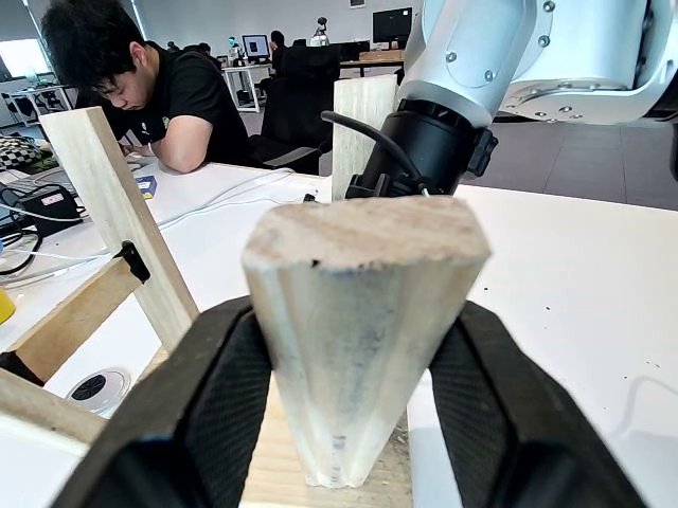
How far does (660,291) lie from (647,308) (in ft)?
0.135

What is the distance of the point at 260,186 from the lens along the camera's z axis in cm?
73.5

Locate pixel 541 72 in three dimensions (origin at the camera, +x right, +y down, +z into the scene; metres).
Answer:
(0.098, -0.103, 0.161)

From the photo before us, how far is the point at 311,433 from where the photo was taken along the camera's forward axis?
0.373 feet

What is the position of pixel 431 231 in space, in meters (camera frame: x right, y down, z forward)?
(0.017, -0.009, 0.063)

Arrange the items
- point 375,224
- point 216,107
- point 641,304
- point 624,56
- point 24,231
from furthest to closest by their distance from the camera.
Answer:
point 216,107 → point 24,231 → point 641,304 → point 624,56 → point 375,224

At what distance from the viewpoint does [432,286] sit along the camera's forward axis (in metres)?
0.062

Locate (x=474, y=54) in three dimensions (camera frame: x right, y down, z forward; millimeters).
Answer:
(63, -110, 157)

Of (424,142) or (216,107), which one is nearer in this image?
(424,142)

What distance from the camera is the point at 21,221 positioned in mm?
601

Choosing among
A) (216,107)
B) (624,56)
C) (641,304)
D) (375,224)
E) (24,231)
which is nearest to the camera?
(375,224)

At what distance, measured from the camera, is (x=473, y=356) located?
0.211 feet

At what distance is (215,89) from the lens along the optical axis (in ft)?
2.850

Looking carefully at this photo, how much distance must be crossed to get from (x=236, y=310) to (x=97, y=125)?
0.580ft

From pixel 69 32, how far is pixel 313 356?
3.343 feet

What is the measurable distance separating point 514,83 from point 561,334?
9.70 inches

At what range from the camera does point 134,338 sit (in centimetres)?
36.2

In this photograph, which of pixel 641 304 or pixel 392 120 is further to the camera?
pixel 641 304

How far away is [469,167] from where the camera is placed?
19.2 centimetres

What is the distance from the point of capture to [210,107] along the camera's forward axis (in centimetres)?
86.0

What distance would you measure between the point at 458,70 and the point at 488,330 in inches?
5.88

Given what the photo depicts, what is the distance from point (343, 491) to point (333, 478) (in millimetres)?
32

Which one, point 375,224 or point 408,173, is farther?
point 408,173
